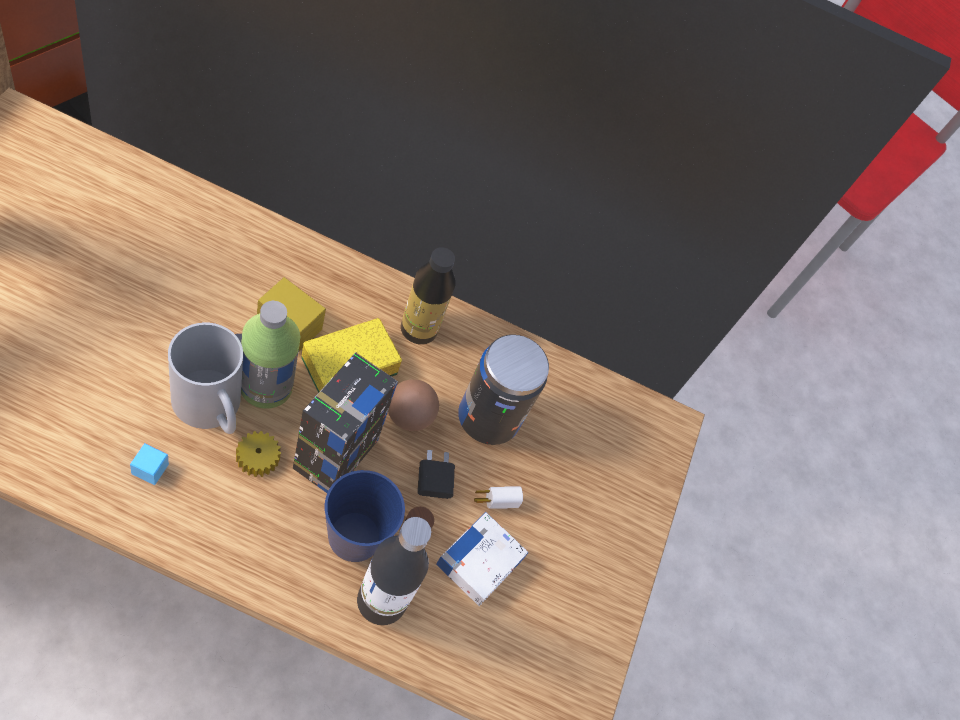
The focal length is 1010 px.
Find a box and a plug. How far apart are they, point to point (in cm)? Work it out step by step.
Box: at (482, 558), depth ≈ 121.3 cm
Plug: at (501, 497), depth ≈ 125.8 cm
Offset in the image plane ≈ 7.1 cm
Depth offset = 125.8 - 121.3 = 4.5 cm
Total distance = sqrt(offset in the image plane^2 + depth offset^2) = sqrt(7.1^2 + 4.5^2) = 8.4 cm
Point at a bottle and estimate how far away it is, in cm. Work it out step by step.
Location: (395, 573)
Opposite edges: (372, 558), (421, 582)
Span in the image = sqrt((421 - 372)^2 + (582 - 558)^2) = 55 px
Actual span ≈ 5.8 cm
Depth = focal length * actual span / span in the image = 1010 * 5.8 / 55 = 106.5 cm
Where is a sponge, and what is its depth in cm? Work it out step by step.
Location: (341, 347)
Opposite edges: (308, 372), (393, 344)
Span in the image = sqrt((393 - 308)^2 + (372 - 344)^2) = 89 px
Actual span ≈ 11.7 cm
Depth = focal length * actual span / span in the image = 1010 * 11.7 / 89 = 132.8 cm
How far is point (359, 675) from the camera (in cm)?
199.4
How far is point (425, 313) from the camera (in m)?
1.313
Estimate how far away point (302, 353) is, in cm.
131.2
